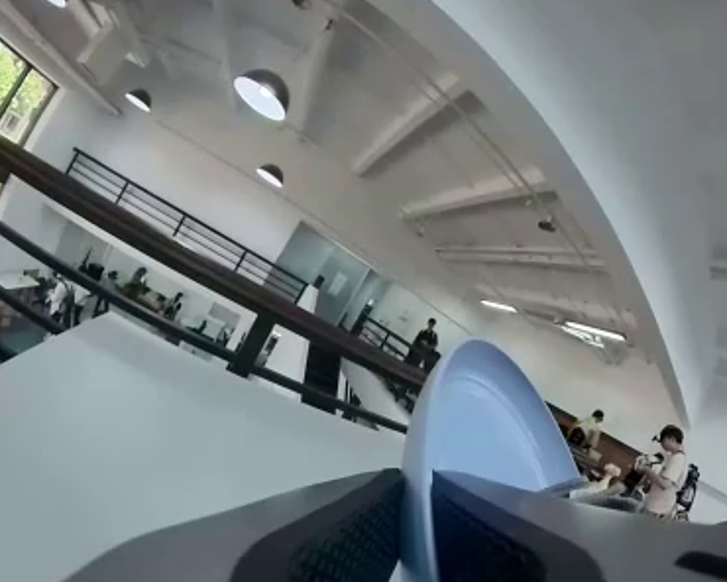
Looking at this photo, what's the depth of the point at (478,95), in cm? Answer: ~117.0 cm
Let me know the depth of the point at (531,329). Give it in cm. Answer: ~613.0 cm
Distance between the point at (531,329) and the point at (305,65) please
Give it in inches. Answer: ~263.6 in
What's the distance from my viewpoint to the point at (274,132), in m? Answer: ~5.807 m
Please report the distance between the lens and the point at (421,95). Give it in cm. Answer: ~353.0 cm
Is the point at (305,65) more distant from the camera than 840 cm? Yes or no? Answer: no
